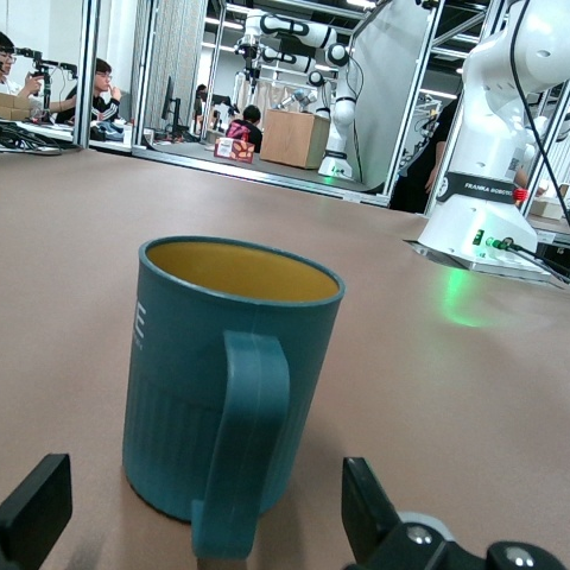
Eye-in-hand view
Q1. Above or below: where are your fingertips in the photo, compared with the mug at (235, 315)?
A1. In the photo, the fingertips are below the mug at (235, 315).

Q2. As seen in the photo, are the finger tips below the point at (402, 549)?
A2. No.

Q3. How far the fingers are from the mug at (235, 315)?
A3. That's about 6 centimetres.

